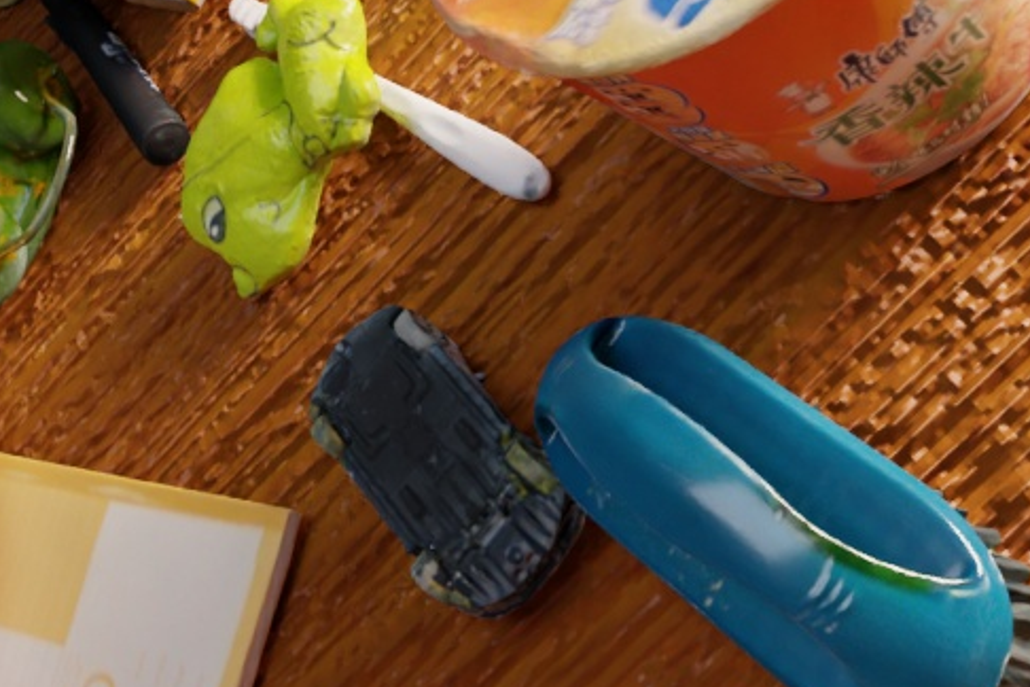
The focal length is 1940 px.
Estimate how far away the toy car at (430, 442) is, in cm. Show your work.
Edges: (348, 334), (534, 596)
True size: about 9.1 cm
Size in pixels = sqrt((534 - 348)^2 + (596 - 334)^2) = 321 px
Depth = focal length * true size / size in pixels = 1940 * 9.1 / 321 = 55.0 cm
